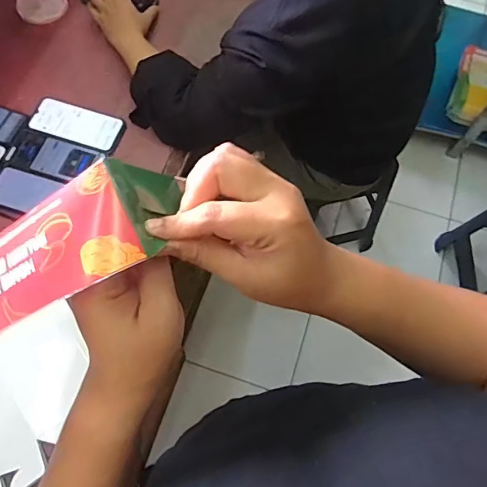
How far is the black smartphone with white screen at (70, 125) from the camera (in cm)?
83.6
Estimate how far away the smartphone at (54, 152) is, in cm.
80.6
